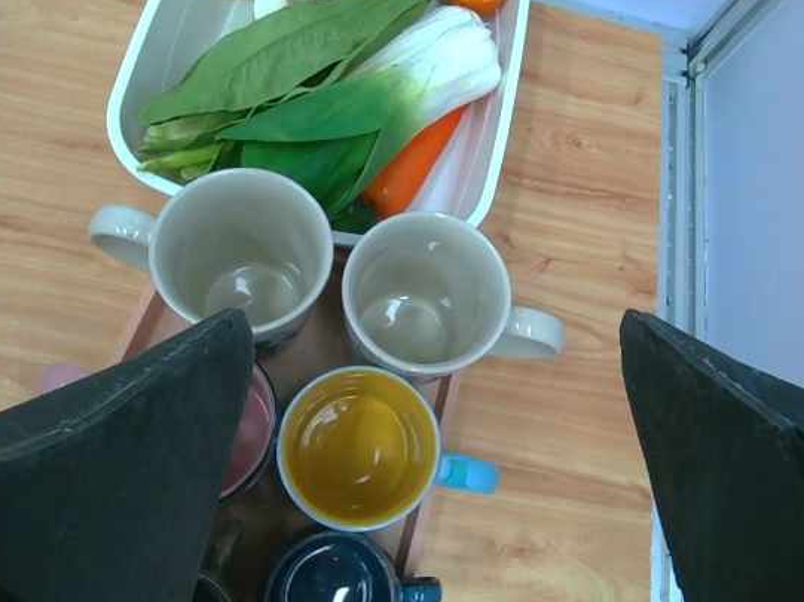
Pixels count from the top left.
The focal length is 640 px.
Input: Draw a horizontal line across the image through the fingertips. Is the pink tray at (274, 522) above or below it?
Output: below
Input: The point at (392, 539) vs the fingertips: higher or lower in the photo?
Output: lower
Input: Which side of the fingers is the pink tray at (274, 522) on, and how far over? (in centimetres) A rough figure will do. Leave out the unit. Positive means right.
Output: -10
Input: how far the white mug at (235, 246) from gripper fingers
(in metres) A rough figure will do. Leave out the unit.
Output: 0.30
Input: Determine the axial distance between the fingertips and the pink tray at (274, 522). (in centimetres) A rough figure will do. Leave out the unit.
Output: 4
